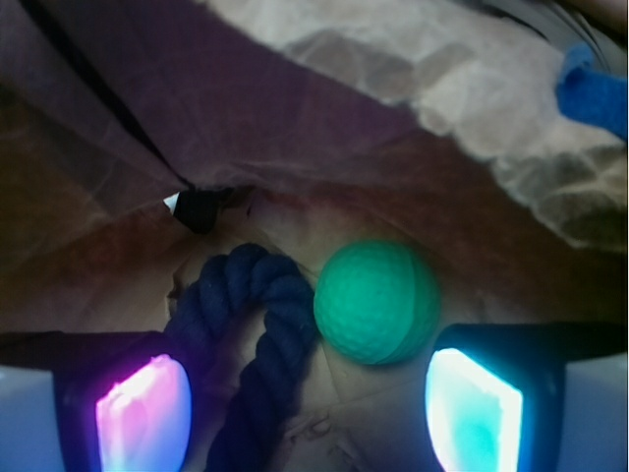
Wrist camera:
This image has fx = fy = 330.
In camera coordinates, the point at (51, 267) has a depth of 10 centimetres.
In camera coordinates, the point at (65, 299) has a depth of 11 centimetres.
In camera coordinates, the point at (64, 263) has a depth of 11 centimetres.
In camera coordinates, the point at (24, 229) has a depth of 7 centimetres.
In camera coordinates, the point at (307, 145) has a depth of 8 centimetres.
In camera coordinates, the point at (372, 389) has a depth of 11 centimetres.
